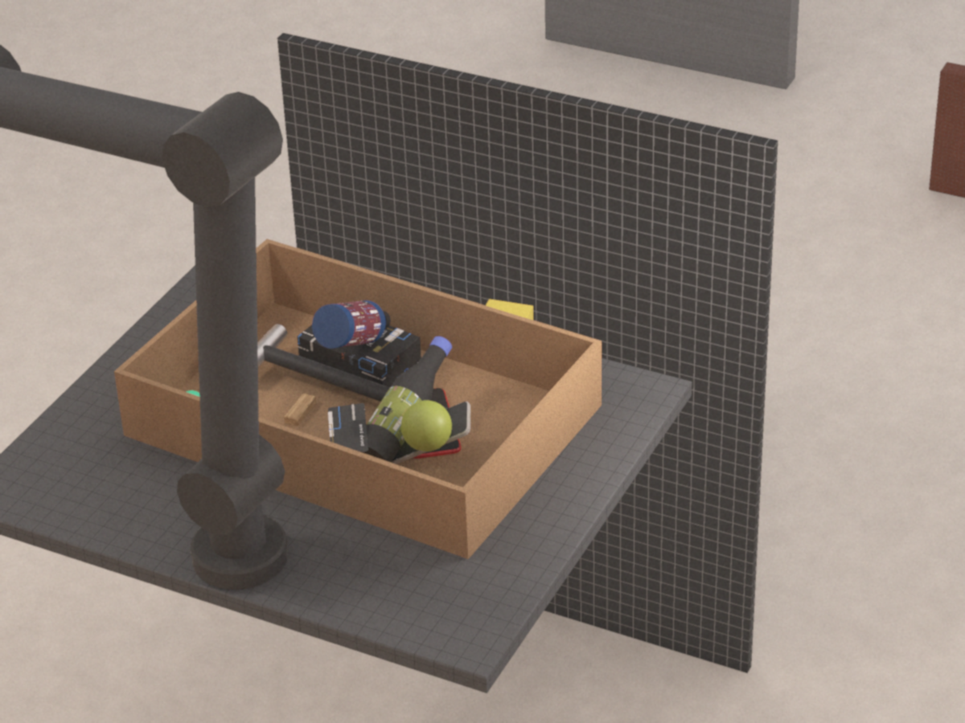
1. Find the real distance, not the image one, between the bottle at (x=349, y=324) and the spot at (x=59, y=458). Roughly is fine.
~0.5 m
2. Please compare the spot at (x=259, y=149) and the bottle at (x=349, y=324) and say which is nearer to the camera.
the spot at (x=259, y=149)
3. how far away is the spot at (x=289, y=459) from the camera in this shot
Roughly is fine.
~3.4 m
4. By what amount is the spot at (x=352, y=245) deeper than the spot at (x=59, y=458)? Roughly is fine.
~0.7 m
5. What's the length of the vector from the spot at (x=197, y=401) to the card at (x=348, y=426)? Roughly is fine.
~0.2 m
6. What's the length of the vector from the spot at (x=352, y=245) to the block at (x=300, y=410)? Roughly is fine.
~0.7 m
